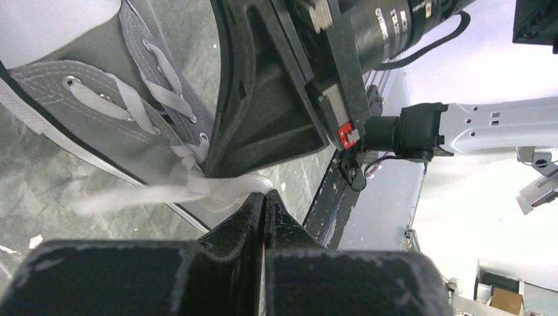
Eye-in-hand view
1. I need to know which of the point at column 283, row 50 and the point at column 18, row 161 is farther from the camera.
The point at column 18, row 161.
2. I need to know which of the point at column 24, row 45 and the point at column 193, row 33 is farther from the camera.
The point at column 193, row 33.
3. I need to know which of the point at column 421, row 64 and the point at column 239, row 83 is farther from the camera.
The point at column 421, row 64.
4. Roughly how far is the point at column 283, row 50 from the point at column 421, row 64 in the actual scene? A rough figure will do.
69 centimeters.
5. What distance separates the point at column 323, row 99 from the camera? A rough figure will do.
13 centimeters.
